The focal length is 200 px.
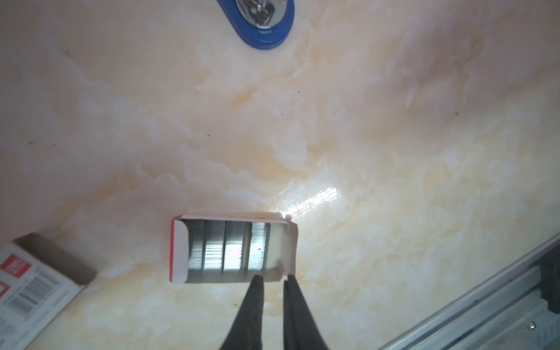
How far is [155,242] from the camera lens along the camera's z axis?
12.3 centimetres

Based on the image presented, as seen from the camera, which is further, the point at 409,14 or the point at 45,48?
the point at 409,14

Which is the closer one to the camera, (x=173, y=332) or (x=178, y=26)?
(x=178, y=26)

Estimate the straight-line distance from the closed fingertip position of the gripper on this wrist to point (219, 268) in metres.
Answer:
0.049

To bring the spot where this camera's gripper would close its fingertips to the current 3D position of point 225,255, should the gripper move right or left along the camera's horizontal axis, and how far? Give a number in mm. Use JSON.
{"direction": "left", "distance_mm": 30}

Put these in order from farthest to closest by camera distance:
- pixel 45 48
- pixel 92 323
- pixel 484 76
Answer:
pixel 484 76 → pixel 92 323 → pixel 45 48

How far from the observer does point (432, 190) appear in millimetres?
165

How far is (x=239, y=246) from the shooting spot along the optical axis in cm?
12.9

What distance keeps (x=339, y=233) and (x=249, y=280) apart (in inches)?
2.91

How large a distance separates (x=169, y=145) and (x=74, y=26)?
6.8 cm

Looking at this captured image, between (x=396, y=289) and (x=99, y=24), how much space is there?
270mm

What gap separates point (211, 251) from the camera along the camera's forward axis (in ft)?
0.408

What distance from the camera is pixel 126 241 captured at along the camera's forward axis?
0.393 ft

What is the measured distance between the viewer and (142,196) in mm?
118

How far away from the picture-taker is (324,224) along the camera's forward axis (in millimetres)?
147

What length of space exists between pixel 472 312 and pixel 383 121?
0.217m

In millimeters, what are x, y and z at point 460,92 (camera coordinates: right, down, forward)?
(148, -61, 155)

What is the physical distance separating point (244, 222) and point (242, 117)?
0.062m

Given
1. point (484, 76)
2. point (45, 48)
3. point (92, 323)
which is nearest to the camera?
point (45, 48)

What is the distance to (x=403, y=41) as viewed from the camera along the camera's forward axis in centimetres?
13.8

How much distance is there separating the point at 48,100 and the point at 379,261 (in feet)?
0.782

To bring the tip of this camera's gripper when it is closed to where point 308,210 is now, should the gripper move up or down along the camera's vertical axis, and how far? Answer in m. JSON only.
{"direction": "up", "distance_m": 0.026}

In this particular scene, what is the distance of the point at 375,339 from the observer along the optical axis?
0.178 m

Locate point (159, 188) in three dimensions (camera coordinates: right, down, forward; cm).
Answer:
(-6.8, 0.8, 11.9)

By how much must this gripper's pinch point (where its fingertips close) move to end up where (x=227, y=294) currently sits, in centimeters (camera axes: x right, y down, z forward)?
(-3.2, 2.9, 4.6)

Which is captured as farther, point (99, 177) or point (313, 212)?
point (313, 212)

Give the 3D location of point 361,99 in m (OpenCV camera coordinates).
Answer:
(0.062, -0.049, 0.138)
